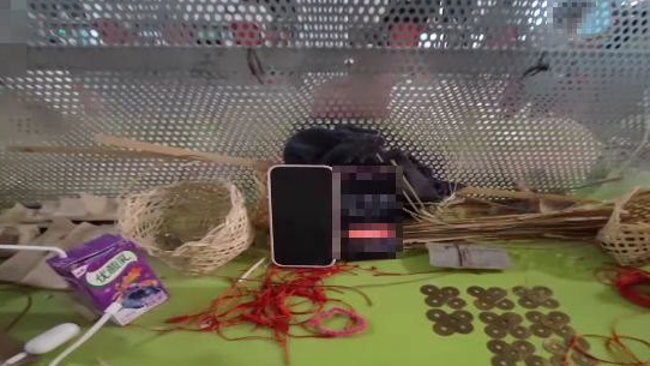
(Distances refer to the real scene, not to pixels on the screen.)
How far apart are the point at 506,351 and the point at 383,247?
0.699 ft

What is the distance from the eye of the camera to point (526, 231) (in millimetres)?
503

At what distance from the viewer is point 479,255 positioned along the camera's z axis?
0.448m

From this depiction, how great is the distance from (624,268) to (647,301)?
7.3cm

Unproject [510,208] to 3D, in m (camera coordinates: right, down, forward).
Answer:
(0.285, 0.050, 0.564)

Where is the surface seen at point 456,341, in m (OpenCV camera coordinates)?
(0.130, 0.204, 0.327)

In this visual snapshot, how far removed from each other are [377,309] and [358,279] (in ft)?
0.205

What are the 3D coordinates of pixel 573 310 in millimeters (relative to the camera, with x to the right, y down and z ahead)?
(277, 181, 365)

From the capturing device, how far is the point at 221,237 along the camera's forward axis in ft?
1.396

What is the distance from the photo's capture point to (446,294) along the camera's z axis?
403 millimetres

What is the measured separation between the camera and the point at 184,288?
437 mm

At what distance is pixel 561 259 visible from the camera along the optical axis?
461 millimetres

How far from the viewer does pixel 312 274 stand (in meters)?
0.449

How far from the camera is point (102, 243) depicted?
373 millimetres

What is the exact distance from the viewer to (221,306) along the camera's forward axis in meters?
0.402
